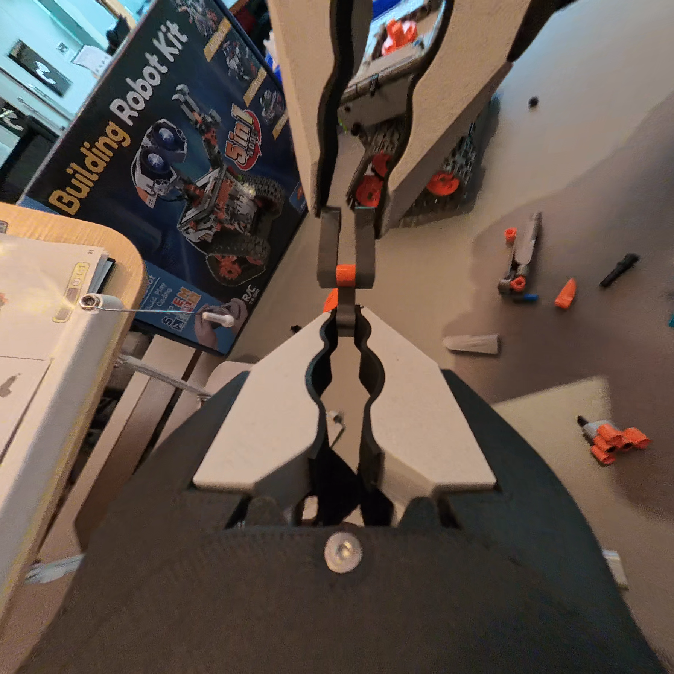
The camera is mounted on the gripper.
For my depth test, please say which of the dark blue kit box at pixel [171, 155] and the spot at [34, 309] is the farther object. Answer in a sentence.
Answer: Comparing the spot at [34, 309] and the dark blue kit box at pixel [171, 155], the more distant object is the dark blue kit box at pixel [171, 155].
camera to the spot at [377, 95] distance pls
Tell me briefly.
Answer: The spot at [377, 95] sits 24.6 centimetres from the camera.
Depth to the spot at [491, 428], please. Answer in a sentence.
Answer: From the lens, the spot at [491, 428] is about 7.4 centimetres away.
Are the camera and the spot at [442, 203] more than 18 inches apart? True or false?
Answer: False
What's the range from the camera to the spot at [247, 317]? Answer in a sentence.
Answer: The spot at [247, 317] appears at a camera distance of 41.4 centimetres.
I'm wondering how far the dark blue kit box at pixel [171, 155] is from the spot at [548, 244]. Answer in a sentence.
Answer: The segment joining the spot at [548, 244] and the dark blue kit box at pixel [171, 155] has a length of 35.2 centimetres.
